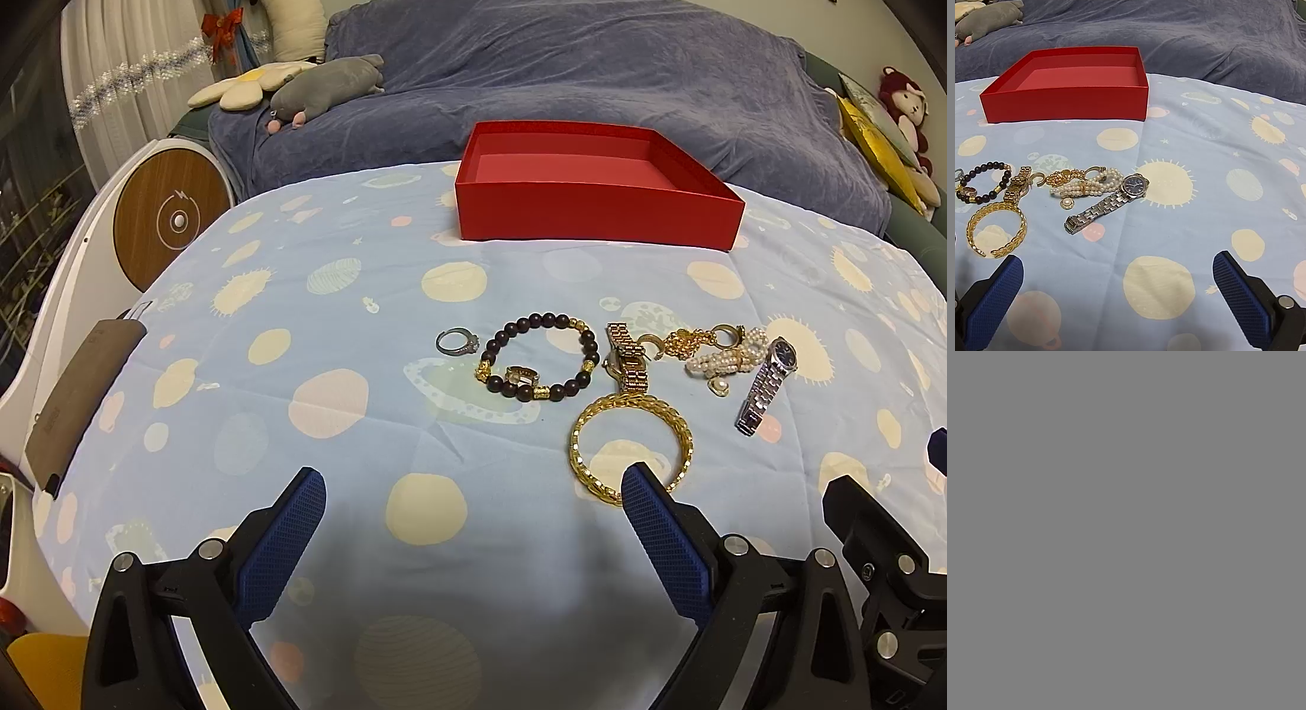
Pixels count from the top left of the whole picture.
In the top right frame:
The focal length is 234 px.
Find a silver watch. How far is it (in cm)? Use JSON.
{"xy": [1111, 201], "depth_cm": 21.1}
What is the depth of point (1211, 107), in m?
0.338
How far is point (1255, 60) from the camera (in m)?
0.722
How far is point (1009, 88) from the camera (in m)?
0.363
